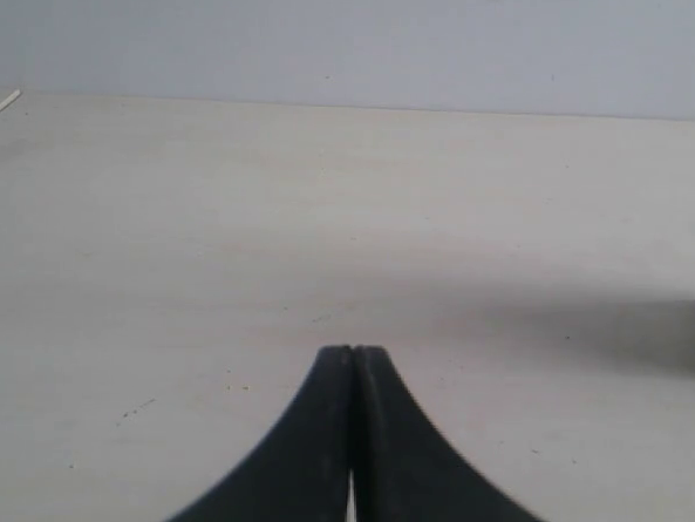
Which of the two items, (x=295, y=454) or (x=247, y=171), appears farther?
(x=247, y=171)

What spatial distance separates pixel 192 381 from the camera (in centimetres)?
33.4

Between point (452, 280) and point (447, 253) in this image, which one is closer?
point (452, 280)

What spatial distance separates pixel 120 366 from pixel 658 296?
0.360 m

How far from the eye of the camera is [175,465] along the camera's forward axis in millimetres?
293

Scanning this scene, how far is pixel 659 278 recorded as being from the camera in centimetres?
42.9

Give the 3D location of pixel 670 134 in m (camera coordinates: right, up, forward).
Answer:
(0.354, 0.139, 0.630)

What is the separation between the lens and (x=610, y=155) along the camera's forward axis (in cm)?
58.3

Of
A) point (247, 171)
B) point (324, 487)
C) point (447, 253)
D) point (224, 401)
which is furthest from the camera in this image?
point (247, 171)

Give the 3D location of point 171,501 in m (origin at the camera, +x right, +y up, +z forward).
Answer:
(-0.082, -0.112, 0.278)

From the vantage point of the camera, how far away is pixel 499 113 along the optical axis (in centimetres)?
65.4

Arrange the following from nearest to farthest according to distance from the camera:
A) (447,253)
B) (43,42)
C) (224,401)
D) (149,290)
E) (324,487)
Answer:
(324,487)
(224,401)
(149,290)
(447,253)
(43,42)

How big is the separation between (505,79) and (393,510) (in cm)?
62.5

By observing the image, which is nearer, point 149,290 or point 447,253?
point 149,290

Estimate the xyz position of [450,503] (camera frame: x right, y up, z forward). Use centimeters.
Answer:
(1.2, -2.7, 6.7)

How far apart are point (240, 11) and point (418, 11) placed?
18.1 centimetres

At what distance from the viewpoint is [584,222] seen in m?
0.484

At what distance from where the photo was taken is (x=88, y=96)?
25.44 inches

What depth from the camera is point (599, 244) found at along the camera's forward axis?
1.508ft

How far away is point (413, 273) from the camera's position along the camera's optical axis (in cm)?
42.0

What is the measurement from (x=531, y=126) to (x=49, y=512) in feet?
1.839

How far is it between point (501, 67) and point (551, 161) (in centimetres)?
12.4

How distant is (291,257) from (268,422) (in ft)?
0.478
